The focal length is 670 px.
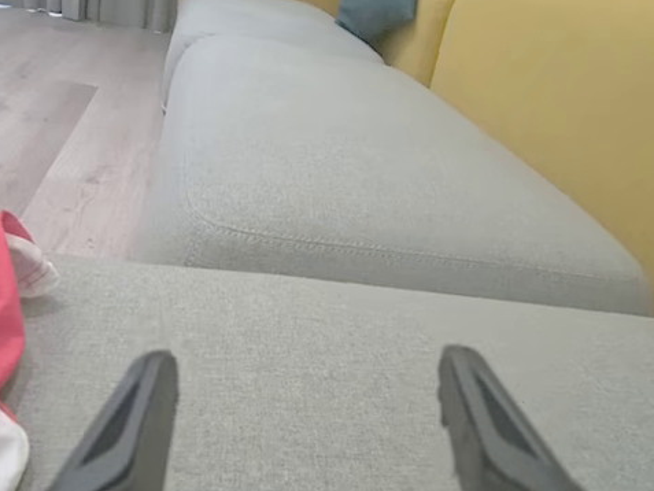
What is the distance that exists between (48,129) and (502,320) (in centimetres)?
164.9

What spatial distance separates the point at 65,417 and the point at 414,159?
63.1cm

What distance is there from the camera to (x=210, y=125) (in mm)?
898

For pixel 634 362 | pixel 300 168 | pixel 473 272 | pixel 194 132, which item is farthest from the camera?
pixel 194 132

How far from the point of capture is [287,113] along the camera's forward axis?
96.2 cm

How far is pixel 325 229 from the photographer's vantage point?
2.203ft

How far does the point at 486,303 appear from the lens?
51.8 centimetres

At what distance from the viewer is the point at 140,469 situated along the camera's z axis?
8.0 cm

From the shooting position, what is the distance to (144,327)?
1.246 feet

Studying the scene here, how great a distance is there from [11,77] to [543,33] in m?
1.753

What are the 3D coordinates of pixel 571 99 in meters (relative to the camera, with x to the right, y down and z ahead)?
(0.380, -0.226, 1.082)

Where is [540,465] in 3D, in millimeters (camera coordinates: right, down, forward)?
(25, 26, 78)

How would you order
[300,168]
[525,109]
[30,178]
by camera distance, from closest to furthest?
[300,168] < [525,109] < [30,178]

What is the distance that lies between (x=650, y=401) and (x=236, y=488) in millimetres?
271

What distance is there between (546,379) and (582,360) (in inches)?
2.01

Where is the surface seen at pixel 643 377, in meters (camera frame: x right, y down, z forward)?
(0.206, 0.086, 0.435)

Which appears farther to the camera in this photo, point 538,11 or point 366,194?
point 538,11

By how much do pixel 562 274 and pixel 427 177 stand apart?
0.191m

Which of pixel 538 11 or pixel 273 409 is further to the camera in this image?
pixel 538 11

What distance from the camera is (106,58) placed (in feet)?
9.235

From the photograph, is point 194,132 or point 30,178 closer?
point 194,132

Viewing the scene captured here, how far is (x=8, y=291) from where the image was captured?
325 millimetres

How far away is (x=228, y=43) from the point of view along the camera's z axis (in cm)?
147.8
